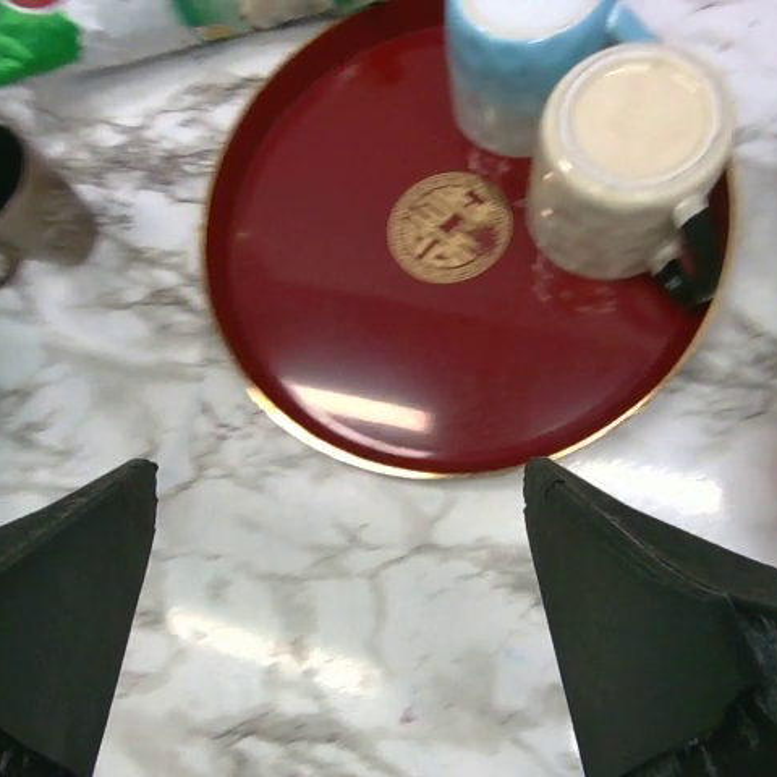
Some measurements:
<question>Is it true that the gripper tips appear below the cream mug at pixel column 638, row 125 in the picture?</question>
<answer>Yes.</answer>
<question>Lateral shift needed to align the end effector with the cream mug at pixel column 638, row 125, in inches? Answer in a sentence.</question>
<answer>The lateral move that lines the hand up with the cream mug at pixel column 638, row 125 is 5.1 in to the right.</answer>
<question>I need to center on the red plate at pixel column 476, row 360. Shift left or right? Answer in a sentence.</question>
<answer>In the photo, the red plate at pixel column 476, row 360 is found to the right of the gripper.</answer>
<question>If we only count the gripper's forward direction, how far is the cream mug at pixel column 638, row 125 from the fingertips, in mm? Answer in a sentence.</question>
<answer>To be level with the cream mug at pixel column 638, row 125, the gripper must still advance 190 mm.</answer>
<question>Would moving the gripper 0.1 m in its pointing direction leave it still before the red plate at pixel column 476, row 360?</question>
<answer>yes</answer>
